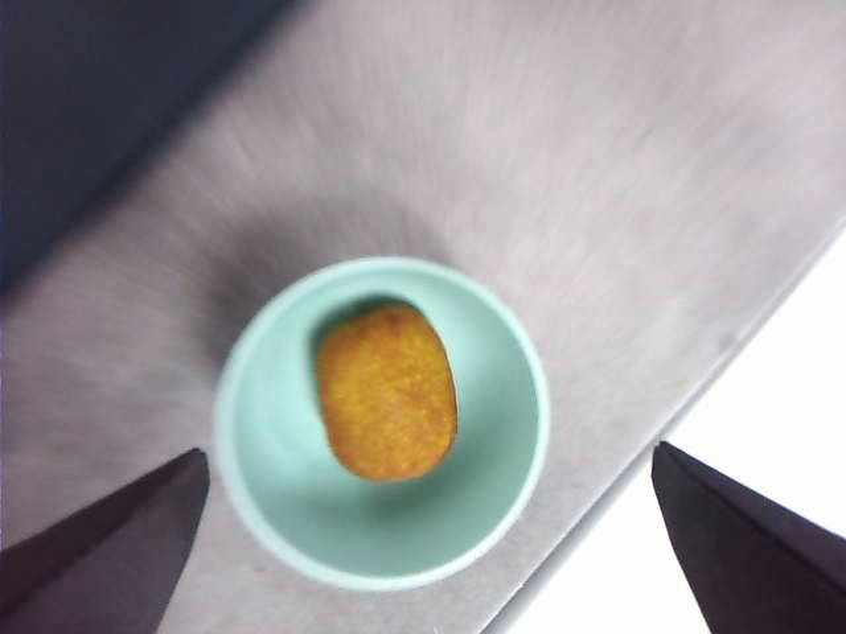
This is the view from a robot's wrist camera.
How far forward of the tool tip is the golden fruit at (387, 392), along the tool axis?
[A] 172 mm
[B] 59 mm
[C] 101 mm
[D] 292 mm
C
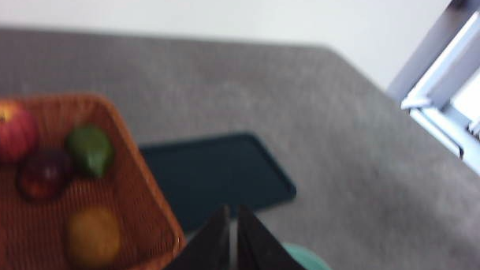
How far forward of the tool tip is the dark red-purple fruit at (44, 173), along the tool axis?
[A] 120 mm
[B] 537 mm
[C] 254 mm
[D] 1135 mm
C
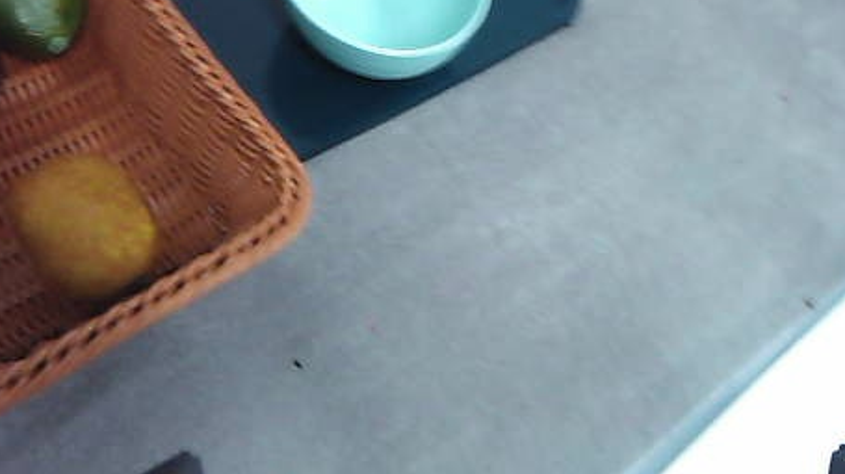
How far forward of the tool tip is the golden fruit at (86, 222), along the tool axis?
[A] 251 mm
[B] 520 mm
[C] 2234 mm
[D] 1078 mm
A
